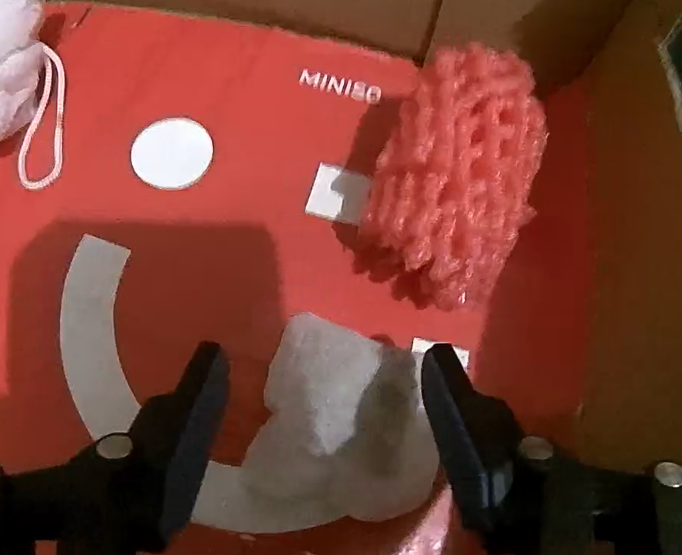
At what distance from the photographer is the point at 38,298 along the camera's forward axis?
0.140m

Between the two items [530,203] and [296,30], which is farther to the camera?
[296,30]

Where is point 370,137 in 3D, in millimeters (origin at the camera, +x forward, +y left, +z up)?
(179, -12, 54)

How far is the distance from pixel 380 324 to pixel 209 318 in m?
0.055

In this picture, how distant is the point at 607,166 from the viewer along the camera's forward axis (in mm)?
136

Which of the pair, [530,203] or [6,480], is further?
[530,203]

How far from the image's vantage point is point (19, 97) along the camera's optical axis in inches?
5.63

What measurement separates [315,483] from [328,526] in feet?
0.049

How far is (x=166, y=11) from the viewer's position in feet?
0.634

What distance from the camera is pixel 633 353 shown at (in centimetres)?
10.2

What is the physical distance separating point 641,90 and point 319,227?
120 mm

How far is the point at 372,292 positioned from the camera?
15.8cm

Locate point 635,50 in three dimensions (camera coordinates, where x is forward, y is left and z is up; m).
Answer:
(0.125, -0.102, 0.074)

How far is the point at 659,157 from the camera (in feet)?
0.354

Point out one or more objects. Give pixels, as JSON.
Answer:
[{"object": "red-pink foam net", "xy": [456, 182]}]

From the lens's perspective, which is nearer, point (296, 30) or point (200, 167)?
point (200, 167)

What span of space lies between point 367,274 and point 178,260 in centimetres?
6.4

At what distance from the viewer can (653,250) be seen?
104mm
